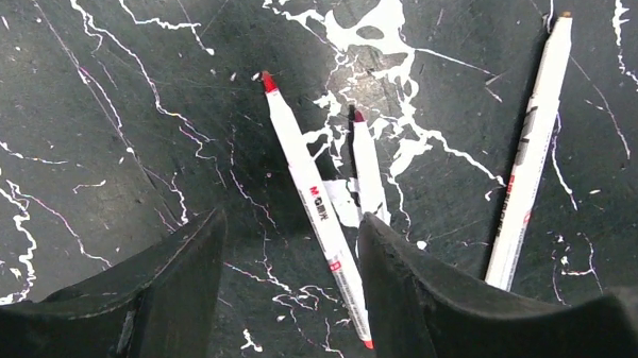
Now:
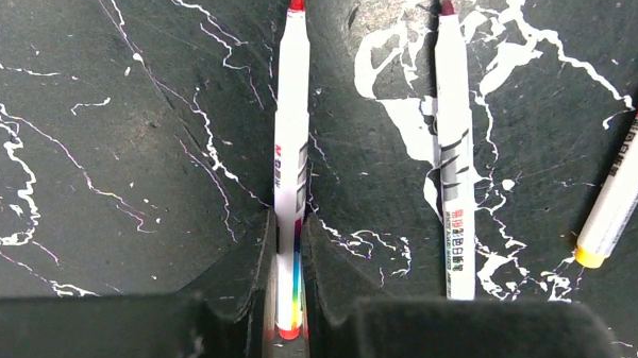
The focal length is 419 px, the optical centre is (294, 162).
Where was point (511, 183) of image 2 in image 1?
[424, 243]
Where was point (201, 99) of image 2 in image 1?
[178, 181]
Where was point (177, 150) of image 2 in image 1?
[156, 221]
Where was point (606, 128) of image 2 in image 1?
[488, 199]
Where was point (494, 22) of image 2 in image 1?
[395, 125]
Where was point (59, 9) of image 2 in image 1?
[72, 115]
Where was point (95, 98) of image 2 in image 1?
[93, 180]
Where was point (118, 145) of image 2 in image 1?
[109, 217]
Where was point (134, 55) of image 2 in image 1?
[127, 149]
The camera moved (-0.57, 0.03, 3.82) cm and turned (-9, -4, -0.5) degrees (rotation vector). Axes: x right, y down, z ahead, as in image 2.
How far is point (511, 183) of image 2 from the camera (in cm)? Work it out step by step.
In image 1: (424, 243)
Lens distortion: small
Corrected for the turn = (424, 243) rotated by (9, 4, 0.5) degrees = (454, 179)
Shift in x = 454 - 511 = -57 px
Pixels from centre = 454 - 294 = 160 px
Depth = (focal length * move right - pixels from centre * move ahead) / shift = (419 * (-0.57) - 160 * 3.82) / (-57) = (-238.83 - 611.2) / (-57) = -850.03 / (-57) = 14.9 cm
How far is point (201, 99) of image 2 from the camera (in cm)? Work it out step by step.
In image 1: (178, 181)
Lens distortion: small
Corrected for the turn = (178, 181) rotated by (9, 4, 0.5) degrees = (209, 114)
Shift in y = 114 - 99 = 15 px
Pixels from centre = 114 - 162 = -48 px
Depth = (focal length * move down - pixels from centre * move ahead) / shift = (419 * 0.03 - (-48) * 3.82) / 15 = (12.57 - (-183.36)) / 15 = 195.93 / 15 = 13.1 cm
